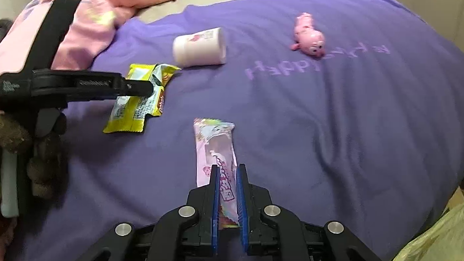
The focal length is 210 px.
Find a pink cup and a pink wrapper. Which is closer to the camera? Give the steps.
Pink cup: pixel (199, 52), depth: about 26.5 cm
Pink wrapper: pixel (216, 150), depth: about 16.4 cm
Comparison: 16.4 < 26.5
Closer: pink wrapper
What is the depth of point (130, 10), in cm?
55.4
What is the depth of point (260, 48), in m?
0.288
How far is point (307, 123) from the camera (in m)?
0.178
